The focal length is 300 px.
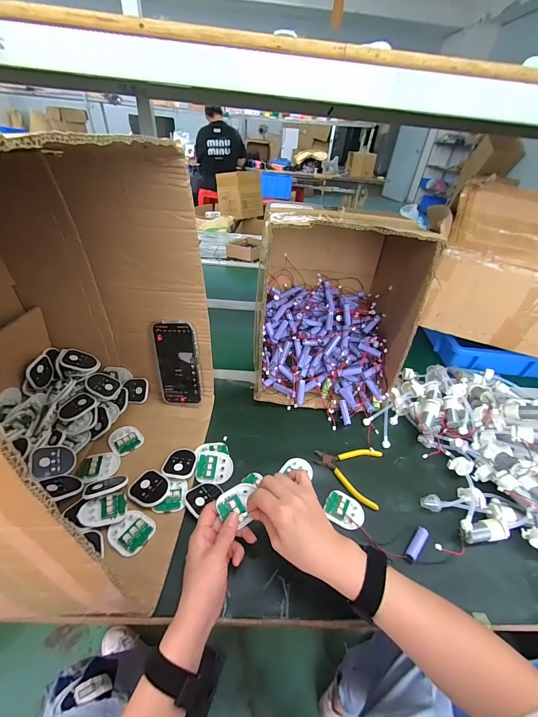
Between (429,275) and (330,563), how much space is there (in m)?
0.428

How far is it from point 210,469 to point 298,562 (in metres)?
0.205

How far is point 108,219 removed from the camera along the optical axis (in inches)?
16.95

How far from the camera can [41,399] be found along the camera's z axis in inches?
19.88

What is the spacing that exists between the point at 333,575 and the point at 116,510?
294 mm

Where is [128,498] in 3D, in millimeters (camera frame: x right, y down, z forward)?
(-203, 203, 430)

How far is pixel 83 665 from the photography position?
1.616ft

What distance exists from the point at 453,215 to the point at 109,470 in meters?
0.818

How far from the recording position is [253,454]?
0.526 metres

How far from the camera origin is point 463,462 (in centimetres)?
51.2

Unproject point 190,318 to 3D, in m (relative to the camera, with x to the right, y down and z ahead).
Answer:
(-0.138, -0.070, 0.525)

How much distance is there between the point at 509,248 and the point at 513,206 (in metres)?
0.090

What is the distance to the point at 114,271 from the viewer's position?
0.482m

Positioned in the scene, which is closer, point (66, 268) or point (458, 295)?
point (66, 268)

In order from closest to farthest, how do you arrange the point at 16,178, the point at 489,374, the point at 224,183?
the point at 16,178
the point at 489,374
the point at 224,183

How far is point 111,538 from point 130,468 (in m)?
0.102

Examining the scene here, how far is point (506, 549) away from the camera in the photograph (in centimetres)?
42.2

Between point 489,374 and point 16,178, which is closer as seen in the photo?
point 16,178

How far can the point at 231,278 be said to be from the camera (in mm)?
1415

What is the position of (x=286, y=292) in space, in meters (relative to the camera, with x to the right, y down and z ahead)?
(0.043, -0.163, 0.731)

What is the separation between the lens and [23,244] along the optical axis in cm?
45.3

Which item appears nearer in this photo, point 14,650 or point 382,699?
point 382,699

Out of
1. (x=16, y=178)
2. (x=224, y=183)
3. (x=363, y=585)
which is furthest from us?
(x=224, y=183)
